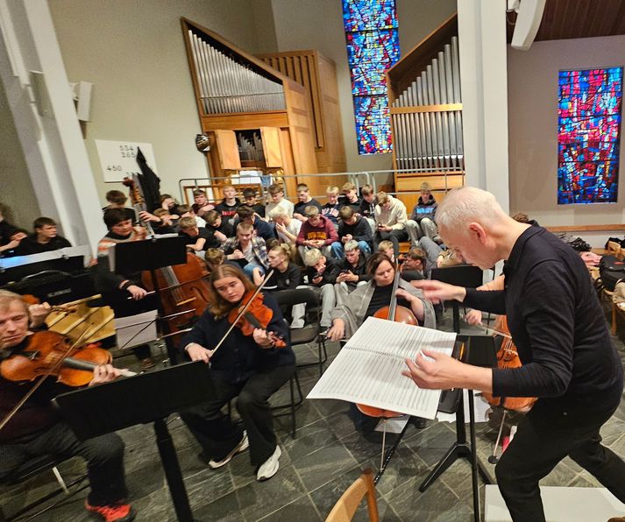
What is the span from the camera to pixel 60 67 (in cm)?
494

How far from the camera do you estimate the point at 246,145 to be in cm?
854

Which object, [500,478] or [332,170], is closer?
[500,478]

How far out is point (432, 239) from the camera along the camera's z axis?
17.2 feet

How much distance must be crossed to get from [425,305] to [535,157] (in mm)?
4169

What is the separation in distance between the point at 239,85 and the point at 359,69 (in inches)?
149

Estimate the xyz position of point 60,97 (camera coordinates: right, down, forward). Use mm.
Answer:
(-3293, -2132, 4973)

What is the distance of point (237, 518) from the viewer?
6.89 ft

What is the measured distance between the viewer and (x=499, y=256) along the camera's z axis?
1.16m

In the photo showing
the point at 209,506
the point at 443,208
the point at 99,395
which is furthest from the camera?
the point at 209,506

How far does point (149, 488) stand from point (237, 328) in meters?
1.13

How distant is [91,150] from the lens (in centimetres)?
581

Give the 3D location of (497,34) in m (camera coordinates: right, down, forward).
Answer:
(1.75, -2.14, 3.61)

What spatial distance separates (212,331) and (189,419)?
57 centimetres

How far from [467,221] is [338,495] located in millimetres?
1820

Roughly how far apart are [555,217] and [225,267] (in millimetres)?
5465

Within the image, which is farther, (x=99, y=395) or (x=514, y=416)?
(x=514, y=416)

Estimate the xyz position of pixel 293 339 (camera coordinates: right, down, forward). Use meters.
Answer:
(-0.15, 0.63, 3.04)

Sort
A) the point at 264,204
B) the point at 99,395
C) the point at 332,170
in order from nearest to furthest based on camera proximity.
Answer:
1. the point at 99,395
2. the point at 264,204
3. the point at 332,170

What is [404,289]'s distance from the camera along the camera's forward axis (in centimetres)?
282

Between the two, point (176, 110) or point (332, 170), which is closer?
point (176, 110)

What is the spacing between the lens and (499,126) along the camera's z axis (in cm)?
379

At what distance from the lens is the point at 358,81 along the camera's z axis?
10492 millimetres
